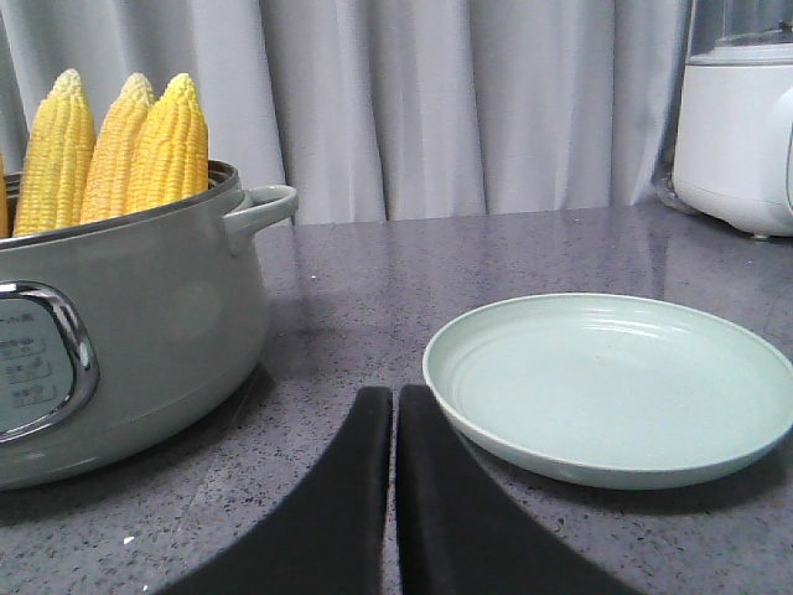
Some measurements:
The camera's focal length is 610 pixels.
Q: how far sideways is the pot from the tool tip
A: 12.4 centimetres to the left
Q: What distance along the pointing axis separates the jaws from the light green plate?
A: 21.3 centimetres
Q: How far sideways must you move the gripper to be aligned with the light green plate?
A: 11.6 centimetres to the right
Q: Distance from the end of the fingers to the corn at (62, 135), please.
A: 40.8 centimetres
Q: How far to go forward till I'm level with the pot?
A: 17.3 centimetres
